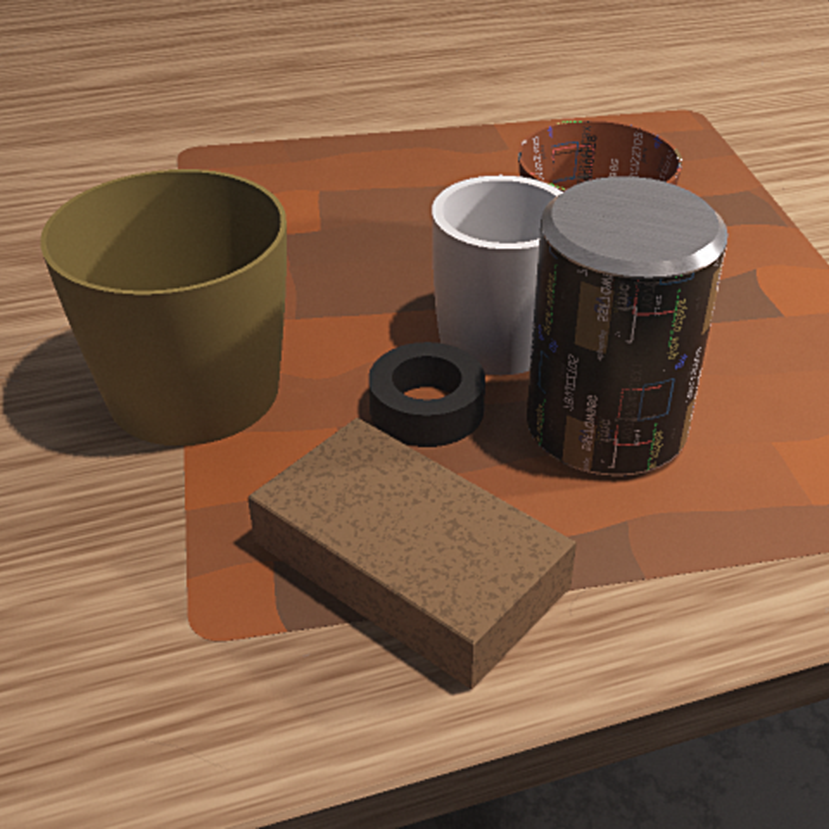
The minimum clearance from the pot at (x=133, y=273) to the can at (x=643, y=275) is 0.107m.
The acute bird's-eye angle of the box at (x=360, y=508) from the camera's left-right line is 41°.
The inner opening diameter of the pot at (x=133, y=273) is 0.097m.
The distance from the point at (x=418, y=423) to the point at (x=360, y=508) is 0.071m.
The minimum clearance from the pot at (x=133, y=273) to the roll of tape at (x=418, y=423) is 0.042m.
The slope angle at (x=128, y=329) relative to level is 84°.
